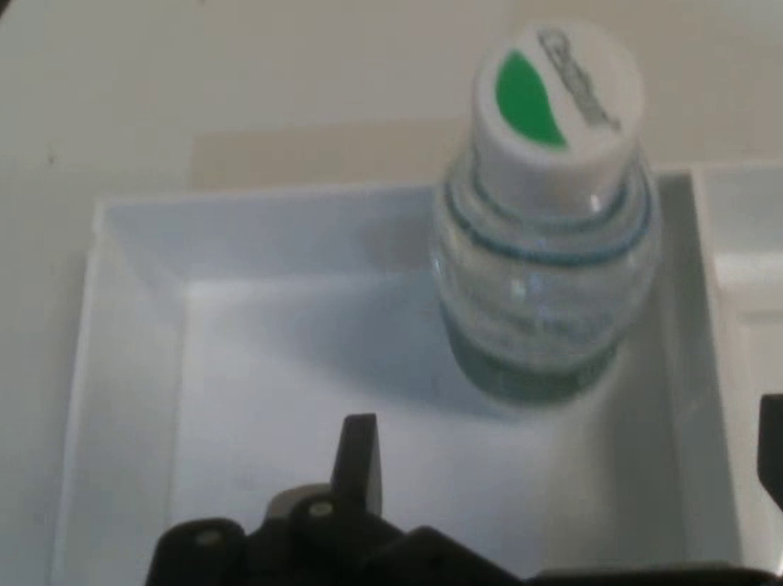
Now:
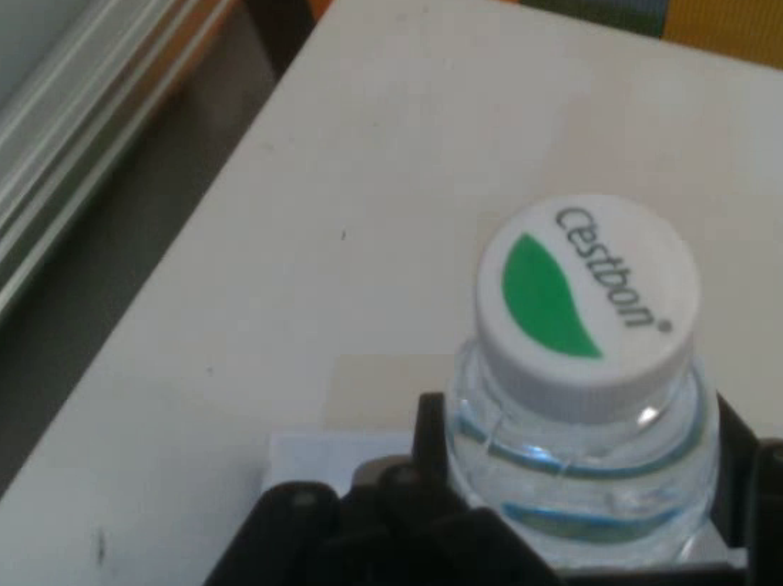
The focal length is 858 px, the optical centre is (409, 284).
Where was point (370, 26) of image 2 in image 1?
out of view
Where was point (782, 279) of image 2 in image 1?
[717, 22]
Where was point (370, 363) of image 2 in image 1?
[244, 147]
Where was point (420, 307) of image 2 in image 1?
[301, 81]
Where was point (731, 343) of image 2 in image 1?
[658, 98]
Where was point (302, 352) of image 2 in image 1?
[162, 139]
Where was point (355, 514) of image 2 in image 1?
on the gripper
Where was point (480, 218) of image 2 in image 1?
out of view
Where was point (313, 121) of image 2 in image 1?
out of view
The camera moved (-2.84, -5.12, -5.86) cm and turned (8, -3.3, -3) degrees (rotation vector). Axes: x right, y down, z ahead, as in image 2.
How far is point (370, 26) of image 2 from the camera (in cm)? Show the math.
In image 1: out of view, so can't triangulate
Depth by eye ≈ 56.3 cm
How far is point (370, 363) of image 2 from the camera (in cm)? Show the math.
In image 1: (244, 147)
Lens distortion: small
Without the rotation = (244, 147) rotated by (-8, 3.3, 3) degrees = (301, 262)
Disparity in y = 262 − 363 = -101 px
Pixels from centre = 262 − 284 = -22 px
Depth = (focal length × move down − pixels from centre × move ahead) / disparity = (858 × (-5.12) − (-22) × (-5.86)) / (-101) = (-4392.96 − 128.92) / (-101) = -4521.88 / (-101) = 44.8 cm
